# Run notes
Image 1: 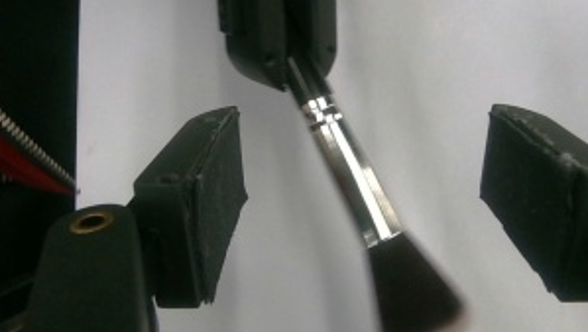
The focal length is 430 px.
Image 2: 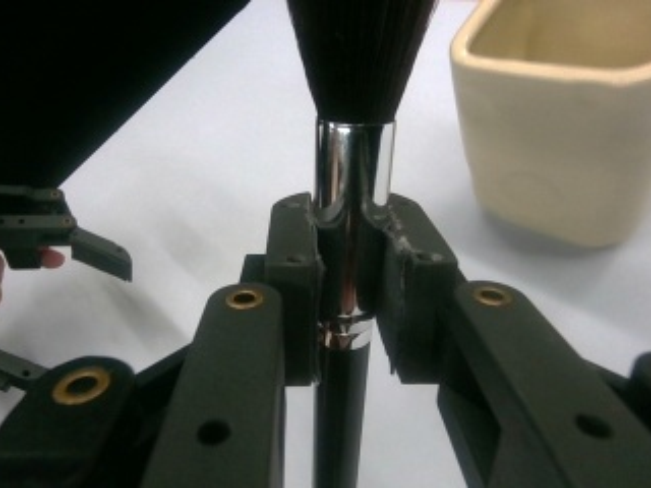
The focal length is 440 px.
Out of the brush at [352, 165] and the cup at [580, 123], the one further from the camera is the cup.
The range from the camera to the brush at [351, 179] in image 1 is 12.2 cm.
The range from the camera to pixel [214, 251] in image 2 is 32.6 cm.
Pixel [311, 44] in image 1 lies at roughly 13.1 cm from the camera.
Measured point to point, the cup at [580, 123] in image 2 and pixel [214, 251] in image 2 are 24.5 cm apart.
